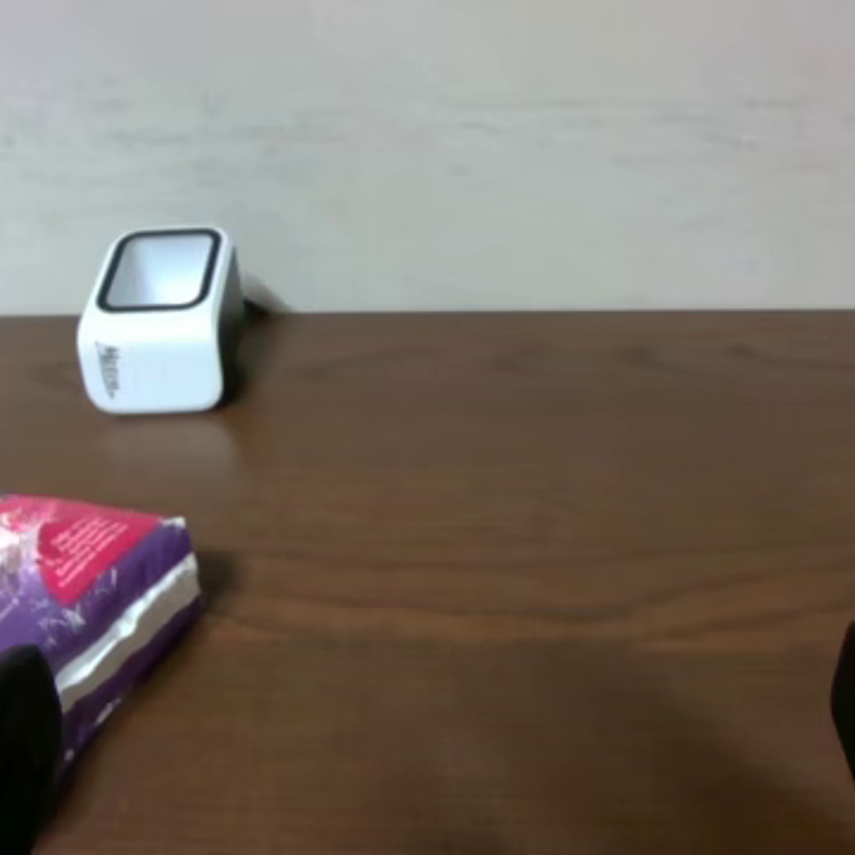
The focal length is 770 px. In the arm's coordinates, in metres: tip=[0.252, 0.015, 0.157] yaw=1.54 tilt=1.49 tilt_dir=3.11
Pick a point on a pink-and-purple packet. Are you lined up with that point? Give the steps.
Pink-and-purple packet: pixel (1, 571)
Where the gripper would land if it went straight down: below the image
Gap right in the image ≈ -0.160 m
Gap up in the image ≈ 0.149 m
Image right, in the arm's axes = (cos(yaw), sin(yaw)) = (cos(1.54), sin(1.54)) = (0.031, 1.000)
Image up, in the arm's axes = (-sin(yaw), cos(yaw)) = (-1.000, 0.031)
Move = gap right × image right + gap up × image up = -0.160 × (0.031, 1.000) + 0.149 × (-1.000, 0.031) = (-0.154, -0.155) m
Target = tip + move = (0.252, 0.015) + (-0.154, -0.155) = (0.098, -0.140) m
Length of the move = √((-0.154)² + (-0.155)²) = 0.218 m
Lined up (within 0.02 m)? 0.218 ≥ 0.02, so no
